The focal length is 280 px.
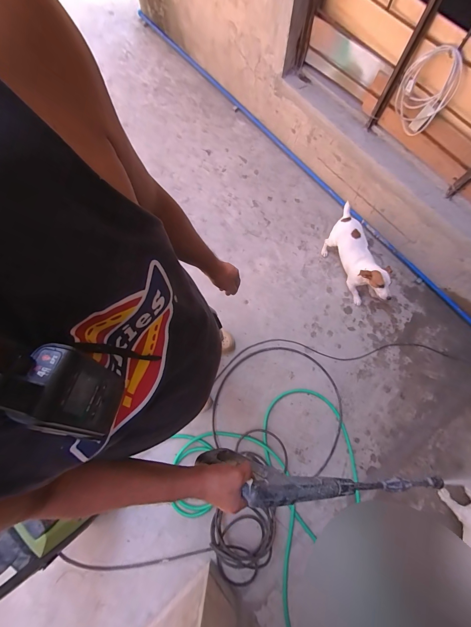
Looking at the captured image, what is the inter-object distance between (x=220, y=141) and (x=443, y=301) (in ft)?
5.524

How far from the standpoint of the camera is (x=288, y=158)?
1.794 meters

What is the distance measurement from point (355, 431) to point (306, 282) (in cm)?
82.3

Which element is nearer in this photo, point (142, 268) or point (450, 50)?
point (142, 268)

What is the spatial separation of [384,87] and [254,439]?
68.51 inches

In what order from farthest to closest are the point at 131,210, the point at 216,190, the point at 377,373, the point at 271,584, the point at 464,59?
the point at 216,190 > the point at 377,373 > the point at 271,584 > the point at 464,59 > the point at 131,210

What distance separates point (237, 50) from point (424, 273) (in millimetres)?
1654

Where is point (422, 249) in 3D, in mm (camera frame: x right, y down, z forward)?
(994, -342, 1478)

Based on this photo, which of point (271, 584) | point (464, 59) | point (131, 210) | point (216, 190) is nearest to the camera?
point (131, 210)

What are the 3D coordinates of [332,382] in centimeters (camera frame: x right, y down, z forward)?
(50.5, 36.1, 144.3)

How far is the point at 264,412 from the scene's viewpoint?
1397mm

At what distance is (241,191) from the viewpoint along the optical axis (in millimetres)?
1752

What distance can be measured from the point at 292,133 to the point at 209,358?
175.2cm

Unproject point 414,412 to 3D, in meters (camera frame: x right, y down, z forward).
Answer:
(0.917, 0.510, 1.423)

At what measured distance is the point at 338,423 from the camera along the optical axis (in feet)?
4.516

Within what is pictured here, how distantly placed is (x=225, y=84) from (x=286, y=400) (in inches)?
80.52

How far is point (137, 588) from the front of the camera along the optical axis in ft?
3.967

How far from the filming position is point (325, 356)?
58.38 inches

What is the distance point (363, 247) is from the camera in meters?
1.431

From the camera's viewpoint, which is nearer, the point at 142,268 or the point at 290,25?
the point at 142,268

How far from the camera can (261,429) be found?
1355 mm

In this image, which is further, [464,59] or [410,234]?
[410,234]

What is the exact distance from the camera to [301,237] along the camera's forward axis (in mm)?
1689
